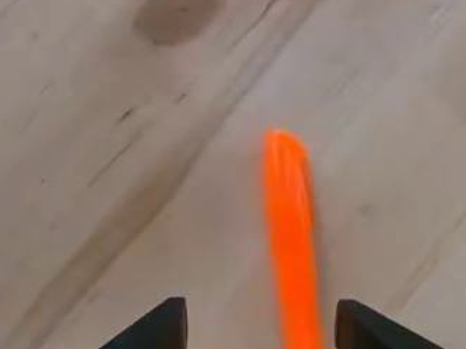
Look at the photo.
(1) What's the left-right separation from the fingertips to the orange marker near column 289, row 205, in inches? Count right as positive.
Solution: 0.3
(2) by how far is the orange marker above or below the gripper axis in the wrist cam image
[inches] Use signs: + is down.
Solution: -0.7
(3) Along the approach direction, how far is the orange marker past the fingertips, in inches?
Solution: 1.6
